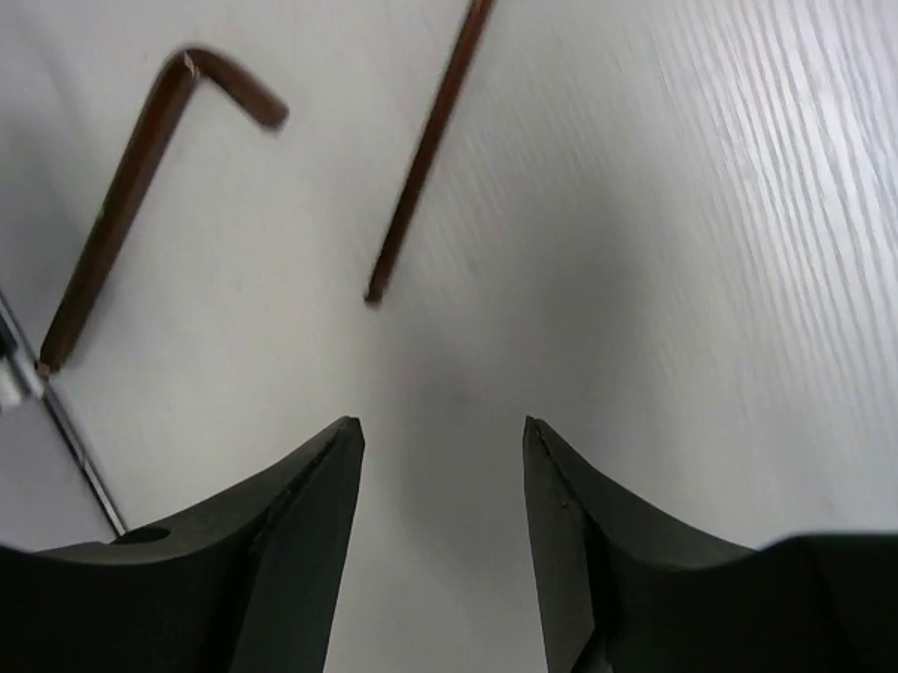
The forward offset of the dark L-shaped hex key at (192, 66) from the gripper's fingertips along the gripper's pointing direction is 125 mm.
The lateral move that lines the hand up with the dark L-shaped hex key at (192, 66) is 89 mm left.
